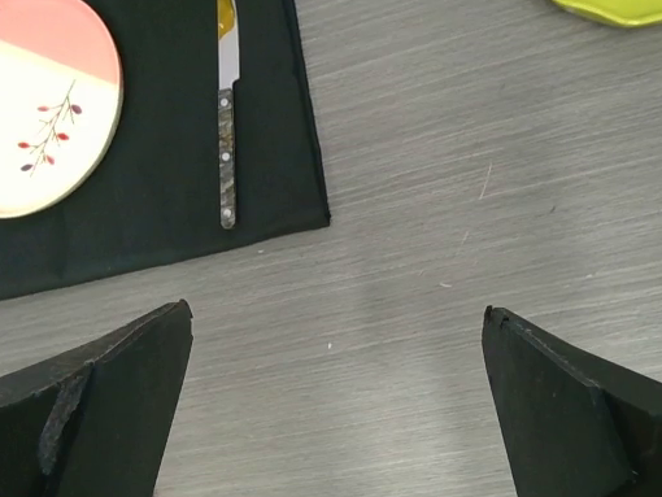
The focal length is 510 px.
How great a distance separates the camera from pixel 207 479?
0.384m

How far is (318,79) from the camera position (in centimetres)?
40.7

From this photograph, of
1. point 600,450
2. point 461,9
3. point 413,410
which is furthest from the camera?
point 461,9

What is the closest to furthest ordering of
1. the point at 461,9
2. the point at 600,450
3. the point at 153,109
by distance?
the point at 600,450, the point at 461,9, the point at 153,109

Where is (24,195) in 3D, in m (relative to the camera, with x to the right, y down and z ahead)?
(-0.262, -0.045, 0.437)

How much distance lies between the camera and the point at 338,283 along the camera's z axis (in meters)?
0.382

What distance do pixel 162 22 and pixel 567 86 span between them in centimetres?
33.3

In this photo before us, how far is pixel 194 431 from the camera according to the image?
1.284 feet

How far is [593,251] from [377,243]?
151 mm

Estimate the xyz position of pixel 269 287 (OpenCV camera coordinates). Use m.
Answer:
(-0.047, 0.030, 0.394)

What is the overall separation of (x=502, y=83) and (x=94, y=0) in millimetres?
362

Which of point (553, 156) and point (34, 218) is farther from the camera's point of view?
point (34, 218)

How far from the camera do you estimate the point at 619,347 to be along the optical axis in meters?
0.335

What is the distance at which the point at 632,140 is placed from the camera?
350mm

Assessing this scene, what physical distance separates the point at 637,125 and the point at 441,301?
185 mm

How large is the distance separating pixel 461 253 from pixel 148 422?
28.5 centimetres

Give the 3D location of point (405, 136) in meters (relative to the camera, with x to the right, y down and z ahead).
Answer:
(0.057, -0.085, 0.386)

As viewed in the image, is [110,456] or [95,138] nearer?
[110,456]

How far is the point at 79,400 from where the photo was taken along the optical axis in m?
0.089

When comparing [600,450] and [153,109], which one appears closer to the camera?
[600,450]

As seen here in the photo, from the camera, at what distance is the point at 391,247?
0.377 m

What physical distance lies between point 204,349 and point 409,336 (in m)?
0.160

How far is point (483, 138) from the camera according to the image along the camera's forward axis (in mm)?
373
